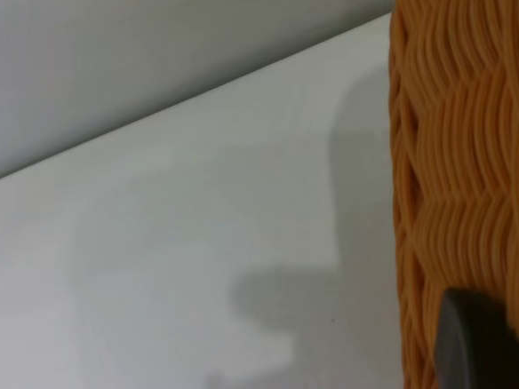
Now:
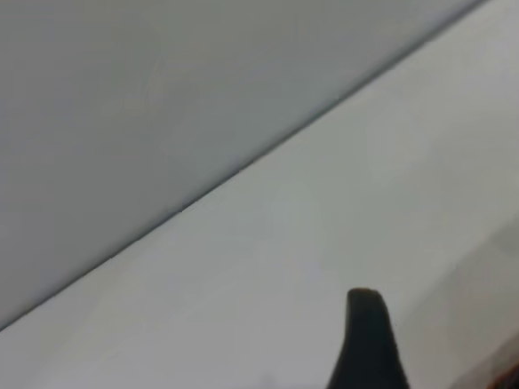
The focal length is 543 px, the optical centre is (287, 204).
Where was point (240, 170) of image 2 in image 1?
[314, 36]
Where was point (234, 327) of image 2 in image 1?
[249, 293]
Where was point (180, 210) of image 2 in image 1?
[207, 83]
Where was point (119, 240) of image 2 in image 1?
[105, 110]
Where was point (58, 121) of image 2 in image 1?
out of view
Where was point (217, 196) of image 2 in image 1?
[267, 70]
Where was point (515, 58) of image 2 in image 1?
out of view
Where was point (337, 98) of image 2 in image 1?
out of view
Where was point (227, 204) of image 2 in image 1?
[282, 87]
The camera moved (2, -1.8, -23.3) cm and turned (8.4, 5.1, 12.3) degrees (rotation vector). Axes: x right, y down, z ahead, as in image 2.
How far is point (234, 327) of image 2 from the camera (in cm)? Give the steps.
In image 1: (249, 293)
Lens distortion: small
Without the rotation = (249, 293) rotated by (-8.4, -5.1, -12.3) degrees = (228, 390)
Disparity in y = 390 − 327 = 63 px
Pixels from centre = 390 − 204 = 186 px
Depth = (focal length × move down − pixels from centre × move ahead) / disparity = (543 × (-1.8) − 186 × (-23.3)) / 63 = (-977.4 − (-4333.8)) / 63 = 3356.4 / 63 = 53.3 cm
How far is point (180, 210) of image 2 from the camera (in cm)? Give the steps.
In image 1: (207, 83)
Lens distortion: small
Without the rotation = (207, 83) rotated by (-8.4, -5.1, -12.3) degrees = (144, 187)
Disparity in x = 144 − 180 = -36 px
Pixels from centre = 144 − 287 = -143 px
Depth = (focal length × move right − pixels from centre × move ahead) / disparity = (543 × 2 − (-143) × (-23.3)) / (-36) = (1086 − 3331.9) / (-36) = -2245.9 / (-36) = 62.4 cm
